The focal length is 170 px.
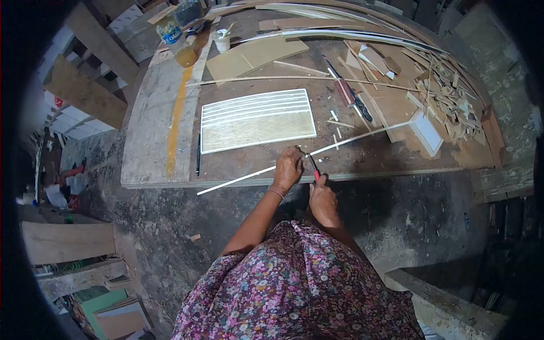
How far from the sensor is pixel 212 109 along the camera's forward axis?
49.8cm

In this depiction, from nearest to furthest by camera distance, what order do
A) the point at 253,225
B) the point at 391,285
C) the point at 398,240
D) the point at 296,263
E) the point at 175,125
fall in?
the point at 296,263
the point at 253,225
the point at 175,125
the point at 391,285
the point at 398,240

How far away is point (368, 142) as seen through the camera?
0.490 meters

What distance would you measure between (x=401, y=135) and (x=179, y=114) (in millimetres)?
828

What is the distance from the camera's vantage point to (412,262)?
1169 millimetres

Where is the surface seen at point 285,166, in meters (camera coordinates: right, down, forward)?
(0.008, -0.022, 0.420)

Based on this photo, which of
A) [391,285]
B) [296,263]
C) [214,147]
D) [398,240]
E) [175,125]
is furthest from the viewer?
[398,240]

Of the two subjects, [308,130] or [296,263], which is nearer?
[296,263]

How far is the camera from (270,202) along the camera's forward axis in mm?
395

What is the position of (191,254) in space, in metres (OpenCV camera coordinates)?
(-0.811, 0.708, 1.303)

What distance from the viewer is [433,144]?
46.7cm

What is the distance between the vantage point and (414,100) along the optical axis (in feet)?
1.670

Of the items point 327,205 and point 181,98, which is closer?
point 327,205

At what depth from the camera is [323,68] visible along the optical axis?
0.532 meters

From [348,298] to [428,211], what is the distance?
1.891 metres

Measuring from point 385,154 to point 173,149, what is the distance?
73.3 cm

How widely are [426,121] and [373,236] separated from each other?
110.8 centimetres

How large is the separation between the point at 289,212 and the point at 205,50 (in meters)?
1.178

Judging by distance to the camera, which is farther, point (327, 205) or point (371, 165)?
point (371, 165)

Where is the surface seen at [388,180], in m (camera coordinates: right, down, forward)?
(0.975, 0.044, 1.379)

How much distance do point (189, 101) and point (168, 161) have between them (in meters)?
0.252

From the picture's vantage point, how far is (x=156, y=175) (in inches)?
20.94

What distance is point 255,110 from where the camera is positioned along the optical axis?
494mm
